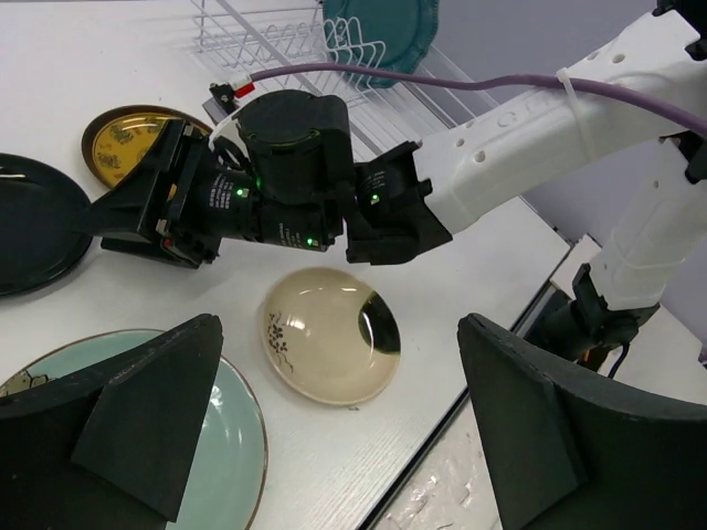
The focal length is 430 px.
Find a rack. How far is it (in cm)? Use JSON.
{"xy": [236, 43], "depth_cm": 65.9}
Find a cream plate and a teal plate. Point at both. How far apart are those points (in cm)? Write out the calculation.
Cream plate: at (329, 336), depth ~ 44.9 cm
Teal plate: at (229, 466), depth ~ 34.1 cm
Difference in the image plane ~ 11.5 cm
Depth difference = 44.9 - 34.1 = 10.8 cm
Total distance = sqrt(difference in the image plane**2 + depth difference**2) = sqrt(11.5**2 + 10.8**2) = 15.8 cm
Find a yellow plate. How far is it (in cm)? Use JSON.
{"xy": [116, 140], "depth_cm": 46.2}
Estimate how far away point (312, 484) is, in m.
0.365
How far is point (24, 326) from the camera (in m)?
0.336
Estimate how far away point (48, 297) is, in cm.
35.4
